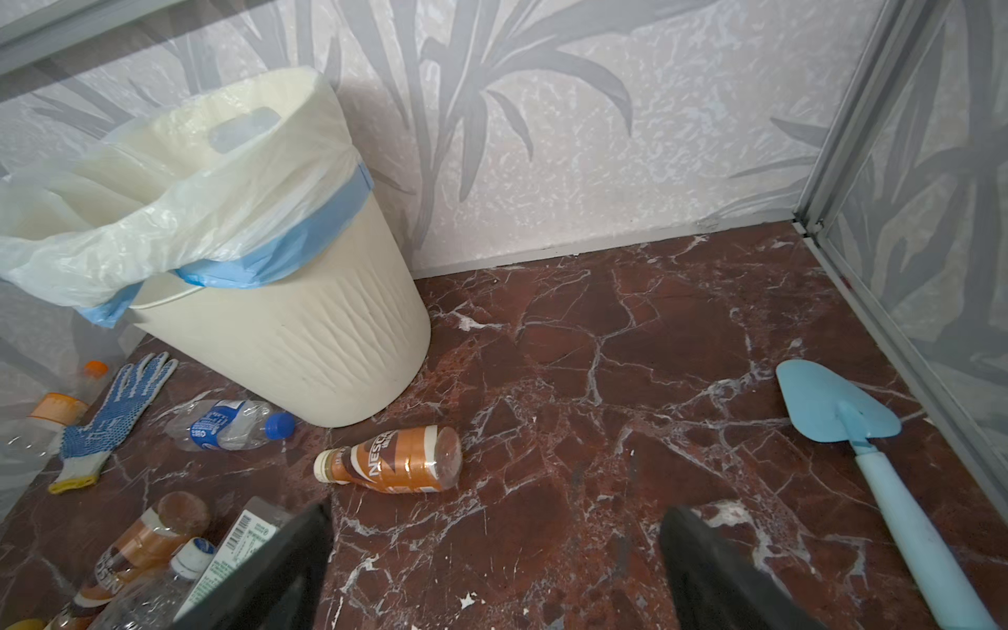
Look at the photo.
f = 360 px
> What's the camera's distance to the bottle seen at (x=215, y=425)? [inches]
17.5 in
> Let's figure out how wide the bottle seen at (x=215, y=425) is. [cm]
6.2 cm
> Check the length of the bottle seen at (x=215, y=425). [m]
0.161 m
